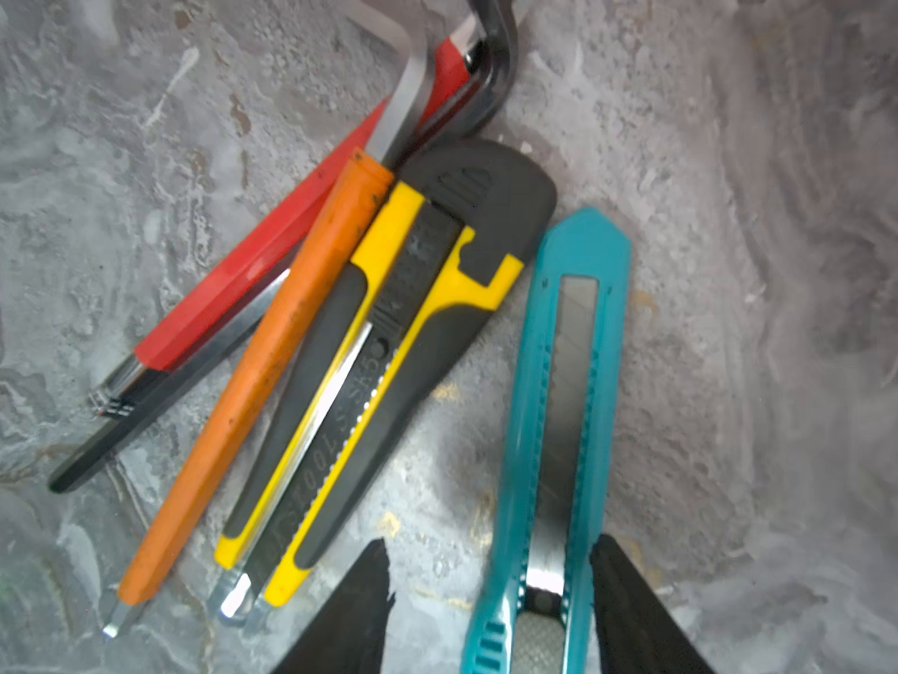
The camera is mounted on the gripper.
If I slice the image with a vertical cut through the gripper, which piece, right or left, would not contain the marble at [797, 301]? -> left
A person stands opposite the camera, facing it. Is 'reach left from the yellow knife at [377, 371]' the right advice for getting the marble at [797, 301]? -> yes
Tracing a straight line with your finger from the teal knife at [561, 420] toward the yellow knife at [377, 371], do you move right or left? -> left
